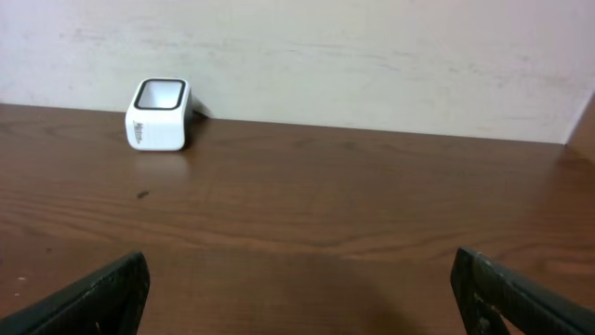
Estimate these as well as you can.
the spot at pixel (78, 227) vs the spot at pixel (134, 127) nearer camera: The spot at pixel (78, 227)
the spot at pixel (534, 292) z-depth: 2.7in
distance camera to the spot at pixel (403, 309): 10.7in
nearer to lens (the spot at pixel (222, 23) / the spot at pixel (77, 269)): The spot at pixel (77, 269)
